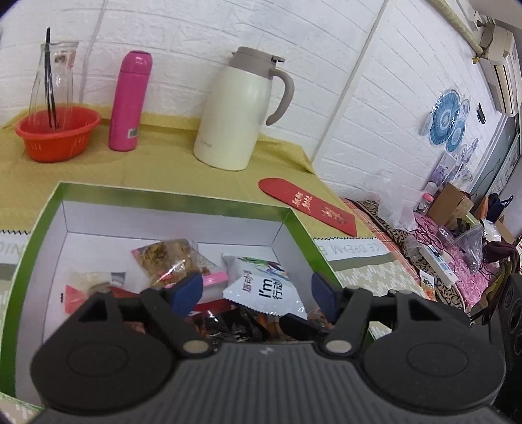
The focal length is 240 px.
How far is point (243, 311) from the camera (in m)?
0.195
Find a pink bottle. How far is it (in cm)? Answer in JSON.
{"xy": [130, 100], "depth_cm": 35.9}
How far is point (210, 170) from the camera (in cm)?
47.7
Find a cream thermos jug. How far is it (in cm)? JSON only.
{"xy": [241, 110], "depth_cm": 43.9}
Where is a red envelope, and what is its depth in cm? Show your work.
Pixel: (307, 205)
Endpoints: (261, 179), (356, 228)
Span in pixels = √((356 - 261)² + (228 - 179)²) = 107 px
Real span ≈ 22.9 cm
Depth = focal length · real span / span in pixels = 240 · 22.9 / 107 = 51.4 cm
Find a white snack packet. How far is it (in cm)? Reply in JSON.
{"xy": [261, 290], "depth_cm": 21.1}
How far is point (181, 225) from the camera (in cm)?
26.2
